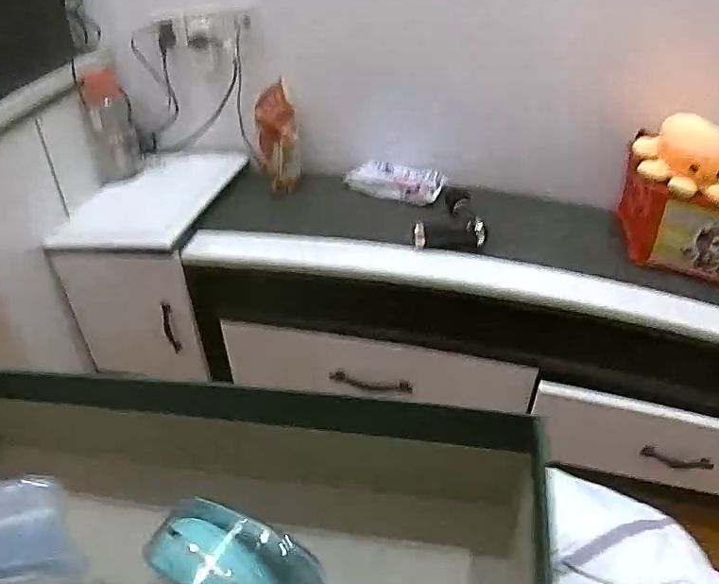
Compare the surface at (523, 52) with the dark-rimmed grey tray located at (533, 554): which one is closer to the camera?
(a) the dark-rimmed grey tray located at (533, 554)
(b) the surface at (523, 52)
a
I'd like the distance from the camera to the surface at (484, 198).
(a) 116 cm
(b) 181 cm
a
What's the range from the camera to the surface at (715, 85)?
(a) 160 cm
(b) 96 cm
b
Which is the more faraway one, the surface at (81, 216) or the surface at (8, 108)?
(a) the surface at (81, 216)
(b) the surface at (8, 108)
a
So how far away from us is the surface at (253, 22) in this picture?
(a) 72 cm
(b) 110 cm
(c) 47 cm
b
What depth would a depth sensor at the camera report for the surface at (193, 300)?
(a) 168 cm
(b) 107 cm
b
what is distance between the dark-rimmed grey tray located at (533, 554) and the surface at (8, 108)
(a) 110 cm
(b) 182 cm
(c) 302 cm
a
